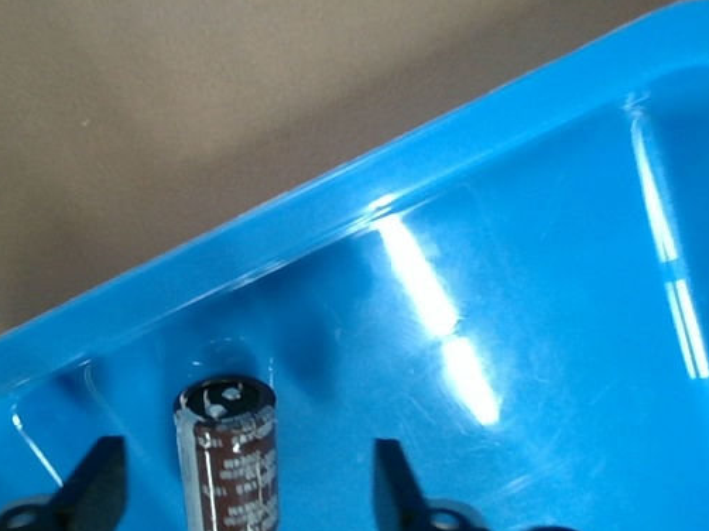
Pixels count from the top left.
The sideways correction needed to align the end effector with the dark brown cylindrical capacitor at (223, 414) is 0.6 centimeters left.
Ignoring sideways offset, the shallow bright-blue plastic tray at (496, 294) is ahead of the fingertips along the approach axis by 1.0 centimeters.
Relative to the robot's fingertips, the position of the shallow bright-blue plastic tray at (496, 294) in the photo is higher.
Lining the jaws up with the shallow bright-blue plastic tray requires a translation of 7.7 centimeters right and 5.5 centimeters up.
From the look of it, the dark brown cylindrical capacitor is 15.3 centimeters from the camera.
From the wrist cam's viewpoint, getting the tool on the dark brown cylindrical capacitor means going up.
